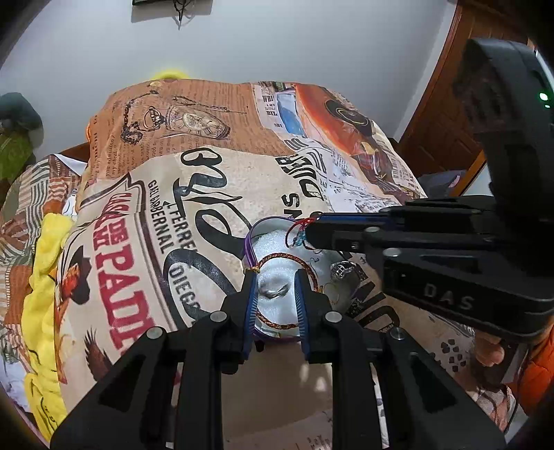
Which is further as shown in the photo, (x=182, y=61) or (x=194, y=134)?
(x=182, y=61)

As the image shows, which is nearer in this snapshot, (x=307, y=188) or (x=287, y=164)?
(x=307, y=188)

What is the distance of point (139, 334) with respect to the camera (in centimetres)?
11.1

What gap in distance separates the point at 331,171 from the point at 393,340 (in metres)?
0.303

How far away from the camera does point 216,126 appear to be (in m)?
0.368

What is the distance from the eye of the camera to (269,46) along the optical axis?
901mm

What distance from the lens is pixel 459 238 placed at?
67 millimetres

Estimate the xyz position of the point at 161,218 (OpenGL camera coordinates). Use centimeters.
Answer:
(-10.5, 0.4, -17.3)

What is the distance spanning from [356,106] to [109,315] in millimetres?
1861

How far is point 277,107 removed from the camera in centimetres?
53.1

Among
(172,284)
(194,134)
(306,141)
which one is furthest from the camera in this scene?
(306,141)

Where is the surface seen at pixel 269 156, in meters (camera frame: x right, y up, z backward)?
(-0.012, 0.103, -0.319)

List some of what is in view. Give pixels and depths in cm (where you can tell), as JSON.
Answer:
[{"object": "silver ornament", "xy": [341, 269], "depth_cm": 17.6}, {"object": "silver ring", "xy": [274, 293]}, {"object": "wooden door", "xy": [447, 131], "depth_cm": 127.8}, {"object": "purple-rimmed silver tray", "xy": [250, 244], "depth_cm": 16.0}, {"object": "braided gold-red bangle", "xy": [305, 265]}, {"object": "yellow cloth", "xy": [45, 277]}]

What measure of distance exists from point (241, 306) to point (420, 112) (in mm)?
2241

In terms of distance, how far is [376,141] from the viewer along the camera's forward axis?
0.529 meters

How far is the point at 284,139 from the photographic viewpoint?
0.390 metres

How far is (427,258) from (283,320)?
0.357 feet

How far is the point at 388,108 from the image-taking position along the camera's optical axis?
1.564 meters
